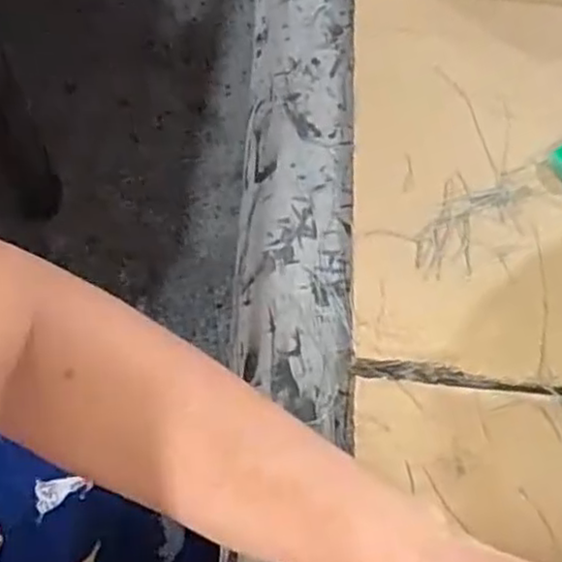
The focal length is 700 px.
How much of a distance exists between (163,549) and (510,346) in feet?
0.73

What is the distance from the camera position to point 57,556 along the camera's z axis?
1.274 ft

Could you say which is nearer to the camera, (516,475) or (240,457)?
(240,457)

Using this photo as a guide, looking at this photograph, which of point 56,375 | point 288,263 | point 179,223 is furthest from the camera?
point 179,223

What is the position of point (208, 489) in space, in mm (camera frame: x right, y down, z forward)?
(-30, 87, 301)

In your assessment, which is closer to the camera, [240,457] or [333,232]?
[240,457]

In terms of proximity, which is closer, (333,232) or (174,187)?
(333,232)

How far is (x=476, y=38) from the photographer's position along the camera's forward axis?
45.1cm

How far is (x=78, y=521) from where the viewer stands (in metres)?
0.40

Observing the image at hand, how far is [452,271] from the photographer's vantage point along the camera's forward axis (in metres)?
0.38

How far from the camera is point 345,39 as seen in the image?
45.2 cm

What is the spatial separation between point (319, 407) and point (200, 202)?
3.375 ft

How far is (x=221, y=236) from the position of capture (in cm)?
127.8

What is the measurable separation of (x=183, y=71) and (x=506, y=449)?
1.29 m

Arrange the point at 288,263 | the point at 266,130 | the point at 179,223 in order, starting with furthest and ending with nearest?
the point at 179,223 → the point at 266,130 → the point at 288,263

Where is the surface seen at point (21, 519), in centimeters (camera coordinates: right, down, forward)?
(-14.0, 12.8, 39.1)

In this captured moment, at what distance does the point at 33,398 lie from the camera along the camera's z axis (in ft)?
1.01

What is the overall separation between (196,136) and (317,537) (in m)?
1.13

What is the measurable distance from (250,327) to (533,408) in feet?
0.48

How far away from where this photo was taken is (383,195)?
39.5 cm

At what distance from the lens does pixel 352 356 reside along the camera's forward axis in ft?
1.17

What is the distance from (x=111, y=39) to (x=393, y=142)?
4.138 feet

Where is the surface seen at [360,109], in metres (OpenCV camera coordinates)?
(0.050, -0.107, 0.429)
